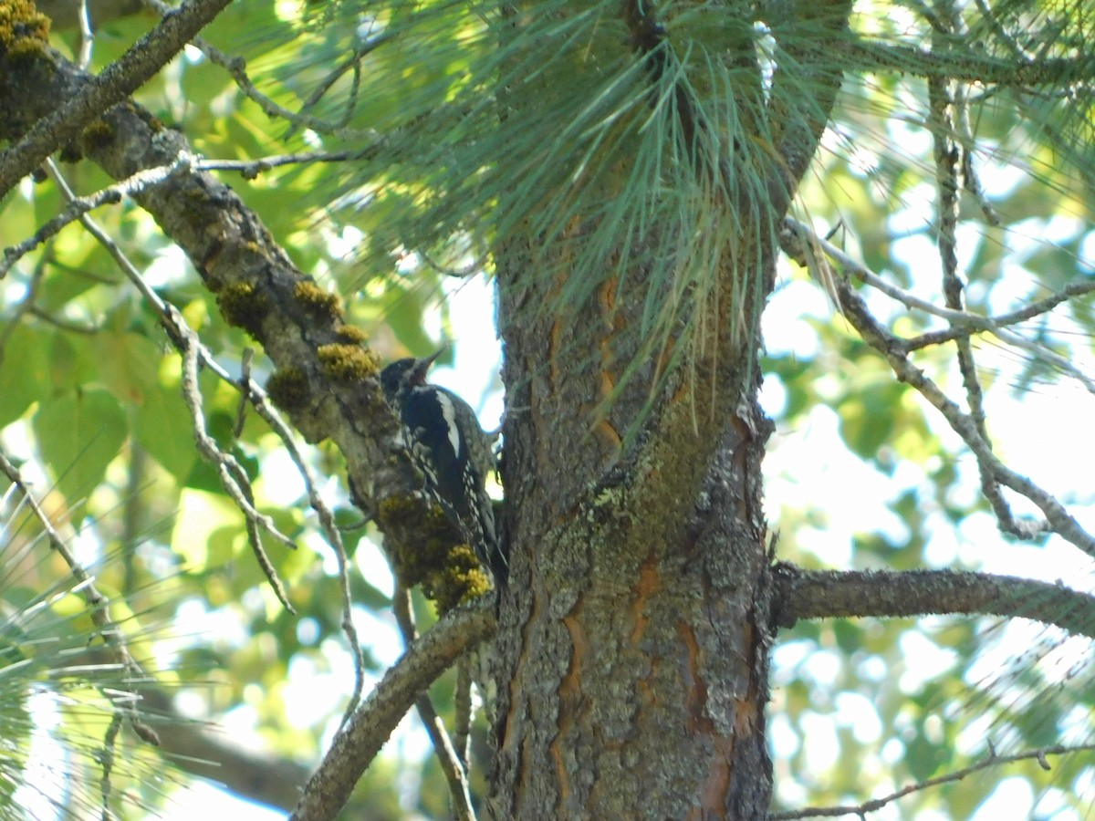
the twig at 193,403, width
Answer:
1cm.
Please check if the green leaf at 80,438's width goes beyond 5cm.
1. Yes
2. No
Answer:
1
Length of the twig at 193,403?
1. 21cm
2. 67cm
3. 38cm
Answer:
3
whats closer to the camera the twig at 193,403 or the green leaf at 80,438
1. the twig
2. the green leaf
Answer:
1
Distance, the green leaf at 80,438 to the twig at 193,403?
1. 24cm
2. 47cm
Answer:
1
